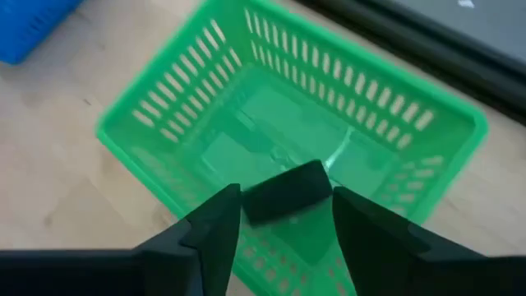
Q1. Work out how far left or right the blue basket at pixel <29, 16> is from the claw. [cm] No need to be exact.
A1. 22 centimetres to the left

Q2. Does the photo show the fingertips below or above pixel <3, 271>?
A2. above

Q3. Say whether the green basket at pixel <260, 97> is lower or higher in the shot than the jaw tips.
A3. higher

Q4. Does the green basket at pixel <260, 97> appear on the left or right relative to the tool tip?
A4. left

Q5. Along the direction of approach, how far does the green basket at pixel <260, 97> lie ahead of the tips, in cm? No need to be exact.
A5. around 9 centimetres

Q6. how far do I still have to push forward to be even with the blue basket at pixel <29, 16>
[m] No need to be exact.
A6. around 0.16 metres

